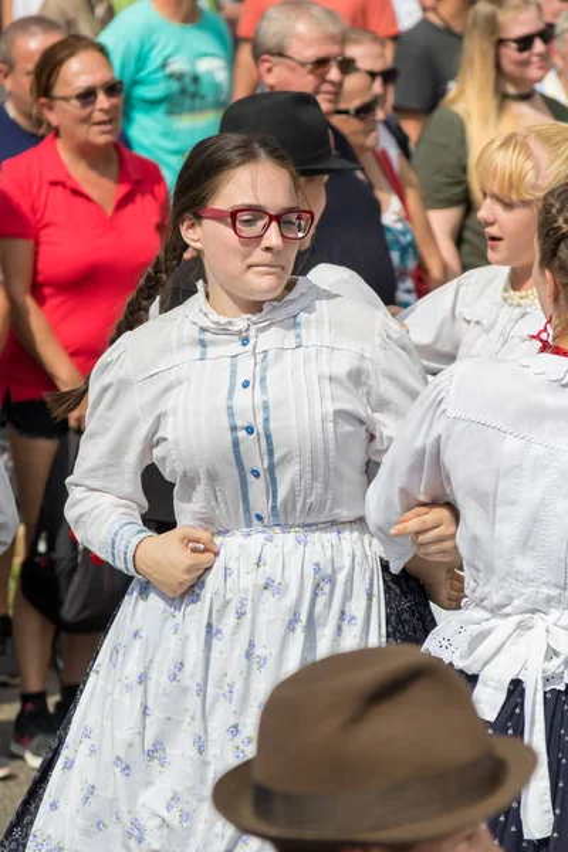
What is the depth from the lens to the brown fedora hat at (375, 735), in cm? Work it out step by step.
Opposite edges: (224, 774), (534, 772)
Real size across the view ≈ 32.3 cm
Size in the image = √((534 − 224)² + (774 − 772)²) = 310 px
Focal length ≈ 3340 px
Distance = focal length × real size / size in the image = 3340 × 32.3 / 310 = 348.0 cm
